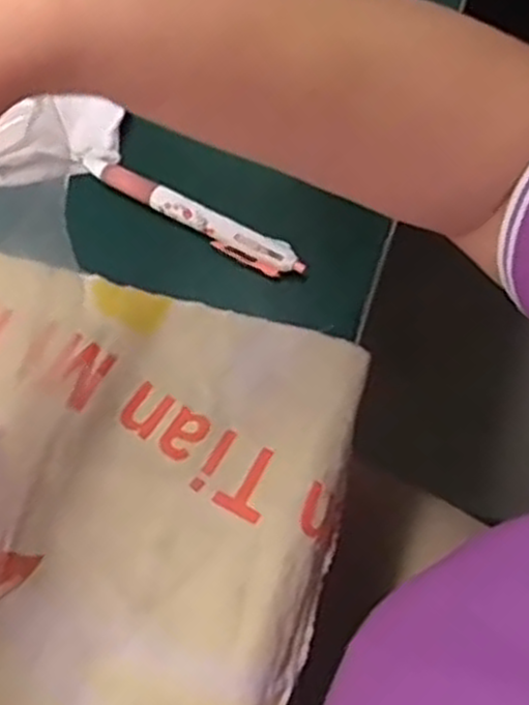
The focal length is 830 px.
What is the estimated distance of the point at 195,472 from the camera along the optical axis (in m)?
0.395

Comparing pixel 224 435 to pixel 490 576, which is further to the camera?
pixel 224 435

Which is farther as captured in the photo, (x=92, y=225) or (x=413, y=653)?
(x=92, y=225)

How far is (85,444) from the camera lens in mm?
403

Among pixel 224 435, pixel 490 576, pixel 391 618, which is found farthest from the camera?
pixel 224 435

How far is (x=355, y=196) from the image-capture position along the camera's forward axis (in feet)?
0.999

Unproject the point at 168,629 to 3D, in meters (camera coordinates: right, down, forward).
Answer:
(-0.042, 0.119, 0.366)

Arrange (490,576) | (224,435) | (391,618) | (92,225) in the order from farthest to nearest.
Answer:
(92,225), (224,435), (391,618), (490,576)

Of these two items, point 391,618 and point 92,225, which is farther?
point 92,225

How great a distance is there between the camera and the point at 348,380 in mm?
412

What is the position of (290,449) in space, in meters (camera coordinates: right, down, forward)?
(0.012, 0.046, 0.400)

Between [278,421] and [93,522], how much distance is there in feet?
0.321

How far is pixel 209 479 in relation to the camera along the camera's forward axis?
0.393 m

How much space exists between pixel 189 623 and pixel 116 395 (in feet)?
0.374

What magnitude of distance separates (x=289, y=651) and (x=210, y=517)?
0.068 m

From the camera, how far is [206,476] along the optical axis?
394mm

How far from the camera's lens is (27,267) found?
0.441 meters

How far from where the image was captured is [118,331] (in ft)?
1.400

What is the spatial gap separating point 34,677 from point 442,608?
174mm

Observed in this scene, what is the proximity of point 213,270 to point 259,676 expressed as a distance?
0.733 feet

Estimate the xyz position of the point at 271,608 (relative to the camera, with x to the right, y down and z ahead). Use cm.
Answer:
(0.3, 11.2, 37.3)

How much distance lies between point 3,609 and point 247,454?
12.7 cm

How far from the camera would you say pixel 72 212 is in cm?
47.4
